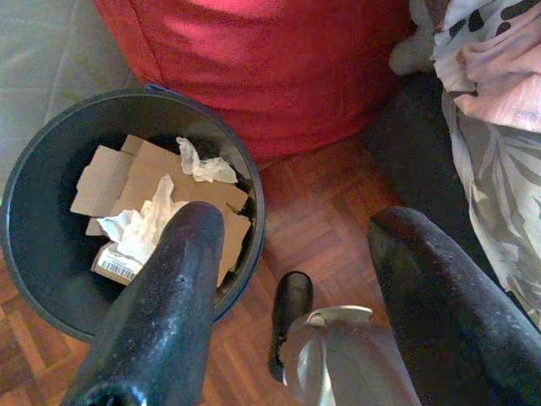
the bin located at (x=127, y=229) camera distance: 50.0 centimeters
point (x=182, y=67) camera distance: 35.8 centimeters
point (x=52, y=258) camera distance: 41.7 centimeters
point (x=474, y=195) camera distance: 45.4 centimeters
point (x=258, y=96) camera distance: 42.3 centimeters
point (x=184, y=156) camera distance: 49.9 centimeters
